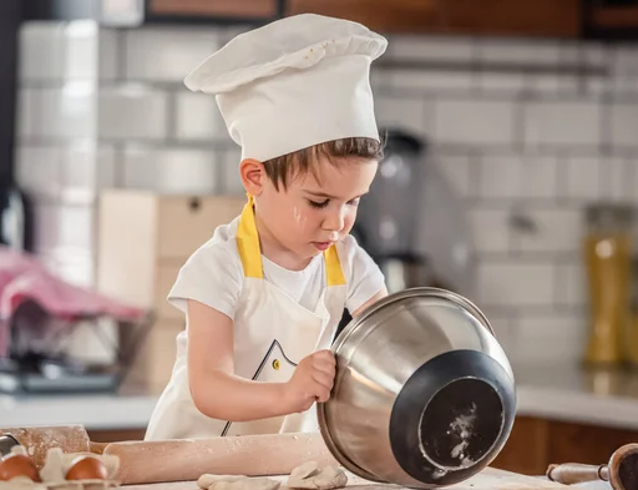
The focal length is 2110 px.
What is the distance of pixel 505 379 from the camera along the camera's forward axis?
7.01 ft

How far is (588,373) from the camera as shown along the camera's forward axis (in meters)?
4.74

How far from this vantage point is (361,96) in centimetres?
246

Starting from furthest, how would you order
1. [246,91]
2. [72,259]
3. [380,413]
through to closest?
1. [72,259]
2. [246,91]
3. [380,413]

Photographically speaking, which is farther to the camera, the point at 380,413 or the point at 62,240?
the point at 62,240

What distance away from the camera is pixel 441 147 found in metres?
5.00

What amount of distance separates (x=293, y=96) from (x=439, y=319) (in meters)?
0.40

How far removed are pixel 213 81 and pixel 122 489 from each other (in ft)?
1.71

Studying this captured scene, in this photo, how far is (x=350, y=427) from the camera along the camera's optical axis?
6.99 feet

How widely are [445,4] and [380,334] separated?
250 centimetres

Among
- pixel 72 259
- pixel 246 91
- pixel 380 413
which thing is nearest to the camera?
pixel 380 413

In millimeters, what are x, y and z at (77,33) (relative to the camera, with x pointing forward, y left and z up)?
(4605, 527, 463)

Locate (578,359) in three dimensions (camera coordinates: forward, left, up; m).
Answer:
(5.11, -0.63, -0.28)

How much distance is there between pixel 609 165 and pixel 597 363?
50cm

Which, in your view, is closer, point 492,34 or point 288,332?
point 288,332

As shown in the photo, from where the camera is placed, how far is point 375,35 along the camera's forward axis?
2445mm

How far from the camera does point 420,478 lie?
211 centimetres

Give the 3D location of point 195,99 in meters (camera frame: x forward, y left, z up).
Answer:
(4.68, 0.28, 0.32)

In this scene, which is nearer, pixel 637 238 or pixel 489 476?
pixel 489 476

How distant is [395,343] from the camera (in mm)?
2107

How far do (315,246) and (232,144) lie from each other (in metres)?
2.20

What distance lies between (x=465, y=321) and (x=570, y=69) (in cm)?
299

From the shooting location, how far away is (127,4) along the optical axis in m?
4.30
